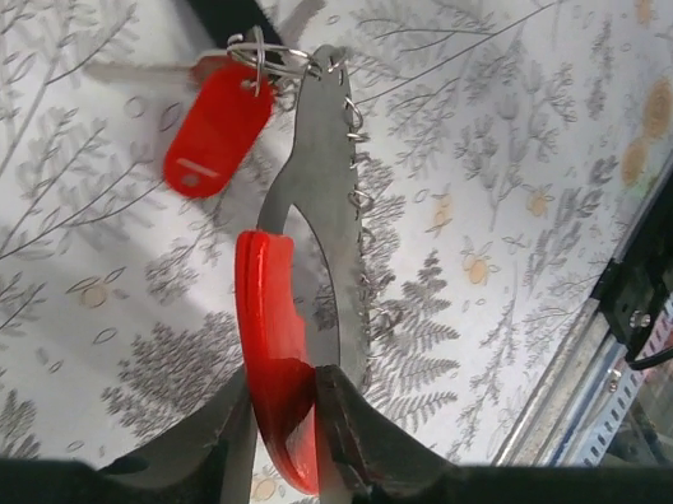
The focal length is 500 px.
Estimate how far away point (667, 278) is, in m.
0.354
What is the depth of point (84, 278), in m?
0.160
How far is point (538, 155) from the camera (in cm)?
26.9
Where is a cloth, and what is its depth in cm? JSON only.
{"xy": [59, 299], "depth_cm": 15.7}
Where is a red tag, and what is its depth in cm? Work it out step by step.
Position in the image: (223, 124)
Endpoints: (186, 195), (253, 69)
Span in the image = √((253 − 186)² + (195 − 69)²) = 143 px
True span ≈ 4.7 cm
Distance = focal length × true span / span in the image = 500 × 4.7 / 143 = 16.4 cm
